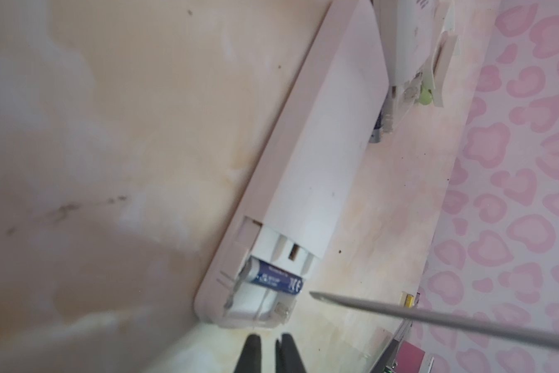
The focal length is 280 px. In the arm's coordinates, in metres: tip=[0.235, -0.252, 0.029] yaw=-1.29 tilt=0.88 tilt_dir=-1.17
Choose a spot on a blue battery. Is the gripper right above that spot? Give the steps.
Blue battery: pixel (269, 277)
Spot straight below the gripper: (236, 331)
Offset right in the picture: about 0.012 m
Offset up in the picture: about 0.017 m
Picture right, in the arm's axes = (cos(yaw), sin(yaw)) = (cos(-1.29), sin(-1.29)) = (0.277, -0.961)
Picture up, in the arm's axes = (-sin(yaw), cos(yaw)) = (0.961, 0.277)
Move = offset right * picture right + offset up * picture up = 0.012 * (0.277, -0.961) + 0.017 * (0.961, 0.277) = (0.020, -0.007) m
Goal = tip + move = (0.235, -0.252) + (0.020, -0.007) = (0.255, -0.259) m
Length of the move = sqrt(0.020^2 + (-0.007)^2) = 0.021 m
Lined up (within 0.02 m)? 0.021 >= 0.02, so no
